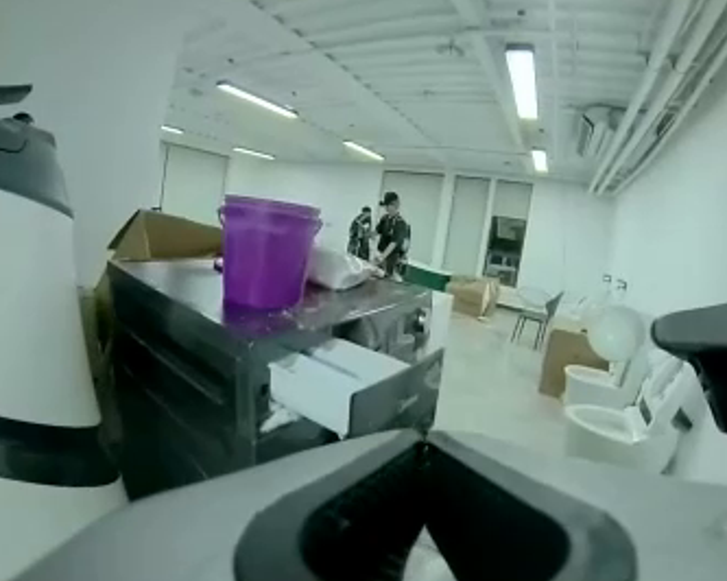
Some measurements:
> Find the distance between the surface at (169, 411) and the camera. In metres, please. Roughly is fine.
0.53m.
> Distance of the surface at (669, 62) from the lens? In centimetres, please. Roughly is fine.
118cm.
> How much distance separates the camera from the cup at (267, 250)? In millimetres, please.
497mm.
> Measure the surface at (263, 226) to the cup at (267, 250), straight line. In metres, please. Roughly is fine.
0.04m.
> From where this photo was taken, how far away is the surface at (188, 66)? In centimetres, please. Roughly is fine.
318cm.
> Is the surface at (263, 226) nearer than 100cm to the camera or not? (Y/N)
Y.
